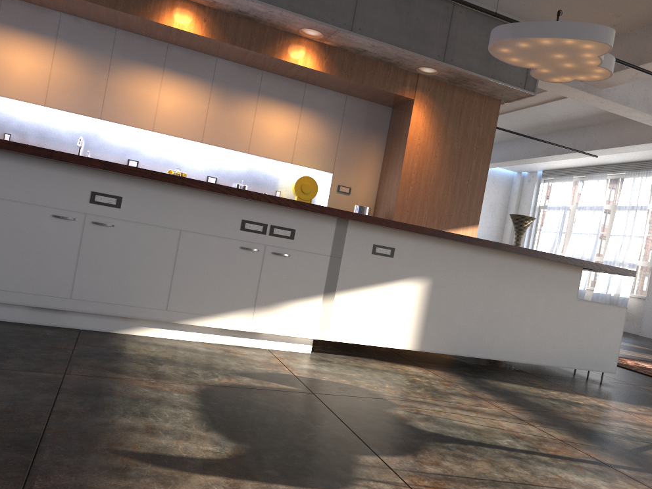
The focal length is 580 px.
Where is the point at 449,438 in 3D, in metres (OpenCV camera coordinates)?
(0.53, 0.83, 2.45)

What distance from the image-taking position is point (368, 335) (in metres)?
3.92

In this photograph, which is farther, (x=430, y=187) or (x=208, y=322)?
(x=430, y=187)

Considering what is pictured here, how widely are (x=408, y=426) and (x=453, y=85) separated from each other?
4732 millimetres

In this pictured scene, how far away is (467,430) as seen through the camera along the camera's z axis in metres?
2.63

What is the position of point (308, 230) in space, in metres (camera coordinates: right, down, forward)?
(-0.11, -0.09, 3.74)

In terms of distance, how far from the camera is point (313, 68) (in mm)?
5877

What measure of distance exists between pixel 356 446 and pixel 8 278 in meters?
2.18

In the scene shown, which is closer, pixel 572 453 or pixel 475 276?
pixel 572 453

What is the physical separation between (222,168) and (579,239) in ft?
37.2

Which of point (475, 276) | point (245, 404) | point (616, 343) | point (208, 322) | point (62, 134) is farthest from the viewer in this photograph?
point (62, 134)

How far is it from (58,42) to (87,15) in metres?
0.38

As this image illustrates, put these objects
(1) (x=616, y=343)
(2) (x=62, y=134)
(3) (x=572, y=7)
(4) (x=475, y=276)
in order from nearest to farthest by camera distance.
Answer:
(4) (x=475, y=276), (1) (x=616, y=343), (2) (x=62, y=134), (3) (x=572, y=7)

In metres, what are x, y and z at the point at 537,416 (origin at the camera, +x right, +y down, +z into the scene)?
(1.17, 0.95, 3.14)

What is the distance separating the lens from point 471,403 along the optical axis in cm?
319

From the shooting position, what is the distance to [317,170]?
6595mm

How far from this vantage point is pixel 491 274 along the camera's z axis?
13.8ft

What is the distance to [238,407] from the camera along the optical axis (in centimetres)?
240

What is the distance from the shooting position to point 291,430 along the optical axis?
2.22m

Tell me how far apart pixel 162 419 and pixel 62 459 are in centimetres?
48

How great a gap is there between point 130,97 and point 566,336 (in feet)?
15.1

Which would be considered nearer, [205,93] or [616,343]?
[616,343]

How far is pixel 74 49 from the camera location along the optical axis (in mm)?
5683
